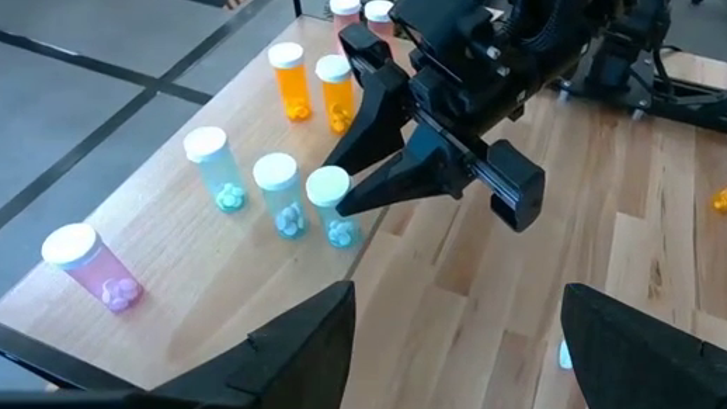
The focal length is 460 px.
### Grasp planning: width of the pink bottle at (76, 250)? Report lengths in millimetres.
Around 25 millimetres across.

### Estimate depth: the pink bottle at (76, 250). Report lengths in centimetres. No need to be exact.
Depth: 24 centimetres.

